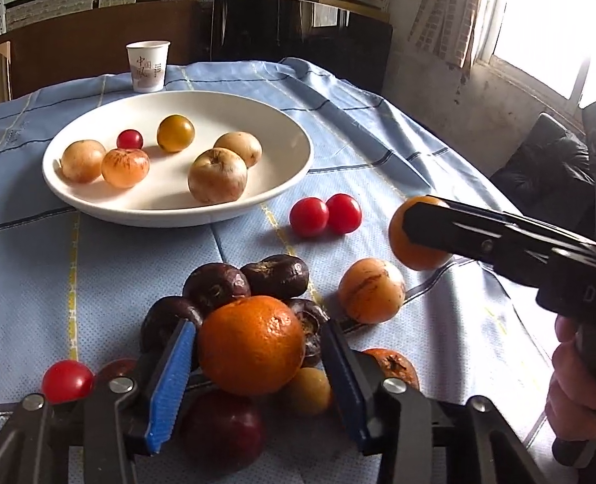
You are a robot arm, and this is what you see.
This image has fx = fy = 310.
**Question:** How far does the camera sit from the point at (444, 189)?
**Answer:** 35.4 centimeters

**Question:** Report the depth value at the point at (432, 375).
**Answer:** 17.4 centimeters

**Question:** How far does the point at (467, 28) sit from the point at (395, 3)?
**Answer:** 50.9 centimeters

